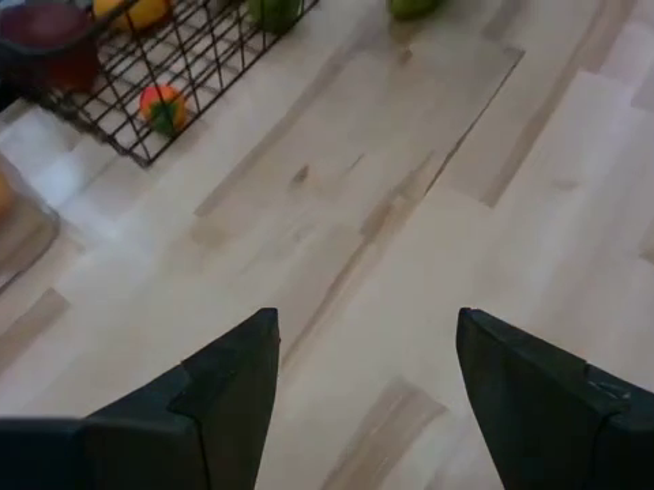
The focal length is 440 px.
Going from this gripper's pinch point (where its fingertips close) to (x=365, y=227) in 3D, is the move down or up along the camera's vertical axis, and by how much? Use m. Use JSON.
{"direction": "up", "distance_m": 0.031}

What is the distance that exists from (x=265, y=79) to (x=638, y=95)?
29.1 cm

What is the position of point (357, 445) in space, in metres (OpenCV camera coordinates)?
(0.016, 0.106, 0.231)

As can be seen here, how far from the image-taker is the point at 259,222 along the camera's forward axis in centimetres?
30.6

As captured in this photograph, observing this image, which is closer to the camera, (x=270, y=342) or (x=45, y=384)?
(x=270, y=342)

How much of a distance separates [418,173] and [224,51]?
0.218 m

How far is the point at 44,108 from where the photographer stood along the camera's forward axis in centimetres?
38.6

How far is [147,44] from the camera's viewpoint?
41.4 centimetres

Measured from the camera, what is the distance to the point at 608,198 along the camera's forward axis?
28.7 cm

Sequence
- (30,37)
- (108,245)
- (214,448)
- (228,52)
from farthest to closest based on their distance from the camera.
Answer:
(228,52), (30,37), (108,245), (214,448)

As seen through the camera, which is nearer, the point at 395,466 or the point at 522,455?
the point at 522,455

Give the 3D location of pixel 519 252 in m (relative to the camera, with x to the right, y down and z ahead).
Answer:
(0.121, 0.005, 0.275)

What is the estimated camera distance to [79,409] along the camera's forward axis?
25.5cm

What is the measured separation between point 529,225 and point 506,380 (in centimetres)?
22.8

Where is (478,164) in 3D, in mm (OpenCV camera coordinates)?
(107, -57, 311)

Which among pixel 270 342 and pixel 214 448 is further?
pixel 270 342

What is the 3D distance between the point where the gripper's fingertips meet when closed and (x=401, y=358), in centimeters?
15.1

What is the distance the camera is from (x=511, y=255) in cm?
27.5

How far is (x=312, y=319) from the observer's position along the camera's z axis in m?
0.267

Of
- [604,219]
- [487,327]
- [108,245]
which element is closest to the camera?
[487,327]

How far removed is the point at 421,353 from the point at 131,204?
23.0 cm

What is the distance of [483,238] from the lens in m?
0.282

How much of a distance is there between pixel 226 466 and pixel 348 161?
0.274m

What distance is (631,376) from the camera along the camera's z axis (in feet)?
0.764

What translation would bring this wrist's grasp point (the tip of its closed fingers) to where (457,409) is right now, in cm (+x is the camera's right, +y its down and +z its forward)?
(5.9, 6.8, 12.5)

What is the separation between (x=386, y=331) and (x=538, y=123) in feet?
0.645

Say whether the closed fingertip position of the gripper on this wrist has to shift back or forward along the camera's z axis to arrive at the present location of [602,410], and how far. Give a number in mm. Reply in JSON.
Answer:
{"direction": "back", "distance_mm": 50}
